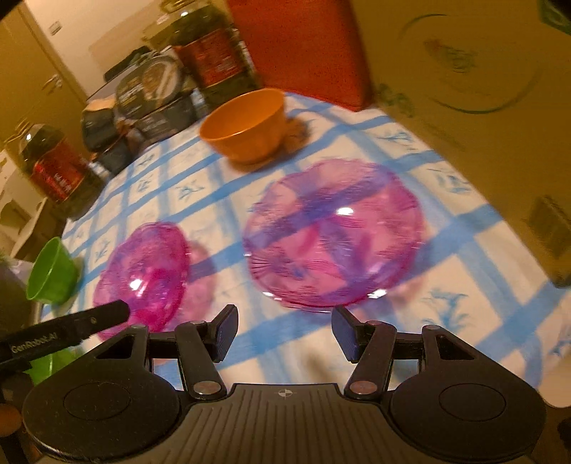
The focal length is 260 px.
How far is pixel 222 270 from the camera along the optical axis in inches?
12.55

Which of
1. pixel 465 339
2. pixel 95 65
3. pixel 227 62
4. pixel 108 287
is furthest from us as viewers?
pixel 95 65

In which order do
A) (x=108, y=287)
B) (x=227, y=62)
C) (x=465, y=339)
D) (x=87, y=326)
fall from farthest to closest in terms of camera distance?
(x=227, y=62) > (x=108, y=287) > (x=465, y=339) > (x=87, y=326)

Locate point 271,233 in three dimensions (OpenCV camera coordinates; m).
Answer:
(-0.015, -0.015, 0.309)

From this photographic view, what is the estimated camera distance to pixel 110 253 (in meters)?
0.427

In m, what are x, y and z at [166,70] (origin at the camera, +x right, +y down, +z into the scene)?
(-0.277, -0.415, 0.480)

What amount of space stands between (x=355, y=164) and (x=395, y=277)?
140mm

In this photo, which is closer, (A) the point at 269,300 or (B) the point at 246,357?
(B) the point at 246,357

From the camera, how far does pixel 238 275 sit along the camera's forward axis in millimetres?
306

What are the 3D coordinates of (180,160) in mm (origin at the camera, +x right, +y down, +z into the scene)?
(-220, -183, 512)

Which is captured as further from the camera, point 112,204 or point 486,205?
point 112,204

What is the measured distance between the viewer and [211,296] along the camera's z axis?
303 mm

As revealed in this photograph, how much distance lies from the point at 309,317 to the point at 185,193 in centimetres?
31.0

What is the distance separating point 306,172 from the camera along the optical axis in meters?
0.312

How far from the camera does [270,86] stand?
0.574 m

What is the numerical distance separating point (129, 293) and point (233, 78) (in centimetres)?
52.7

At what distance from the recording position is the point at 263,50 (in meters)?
0.465

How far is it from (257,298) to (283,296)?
32mm

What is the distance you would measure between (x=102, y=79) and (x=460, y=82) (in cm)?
198.1

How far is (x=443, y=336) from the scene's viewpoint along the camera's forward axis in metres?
0.077

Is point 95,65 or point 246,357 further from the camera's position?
point 95,65

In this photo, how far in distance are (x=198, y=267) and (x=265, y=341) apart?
140 mm

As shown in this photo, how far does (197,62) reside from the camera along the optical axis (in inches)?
19.57
